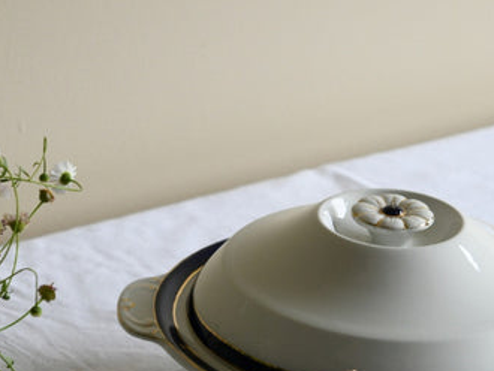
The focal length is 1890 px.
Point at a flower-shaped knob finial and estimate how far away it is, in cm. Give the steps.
Position in the image: (392, 214)
Edges: (352, 210), (433, 219)
Span in the image = √((433 − 352)² + (219 − 210)²) = 81 px
Physical span ≈ 4.4 cm
Distance from the camera = focal length × physical span / span in the image = 1890 × 4.4 / 81 = 102.7 cm
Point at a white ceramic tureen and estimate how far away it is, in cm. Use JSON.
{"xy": [379, 329], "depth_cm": 95.3}
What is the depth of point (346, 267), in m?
0.979
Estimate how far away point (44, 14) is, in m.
1.334
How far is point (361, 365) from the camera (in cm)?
94.6
